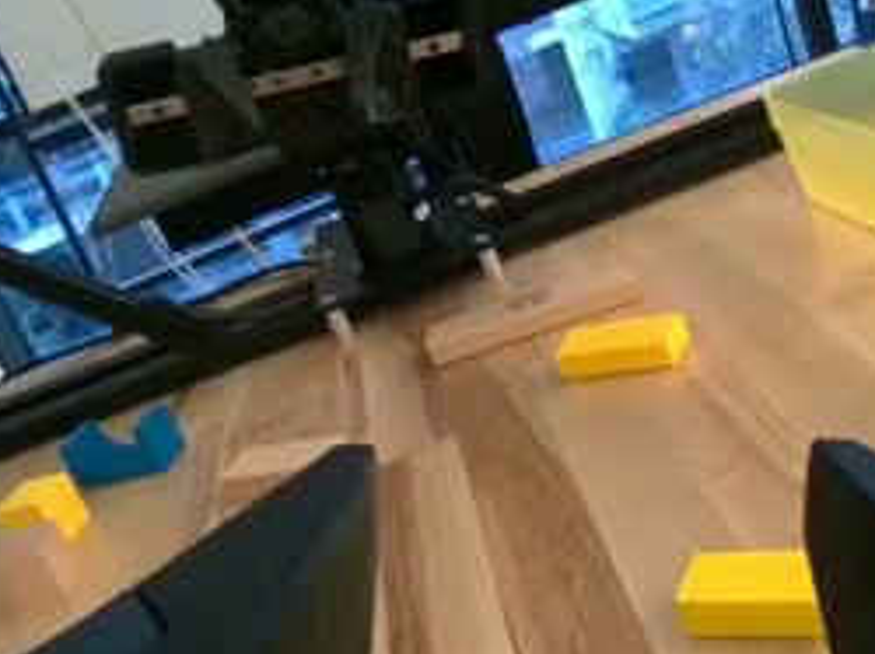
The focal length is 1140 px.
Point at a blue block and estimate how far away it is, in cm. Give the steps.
Location: (106, 463)
Endpoints: (63, 464), (181, 433)
Apparent size = √((181 - 63)² + (464 - 433)²) = 122 px
Actual size ≈ 7.4 cm
Depth = focal length × actual size / apparent size = 1140 × 7.4 / 122 = 69.1 cm
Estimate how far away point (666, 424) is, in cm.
49.7
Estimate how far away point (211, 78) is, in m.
0.575
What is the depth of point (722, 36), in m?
3.077
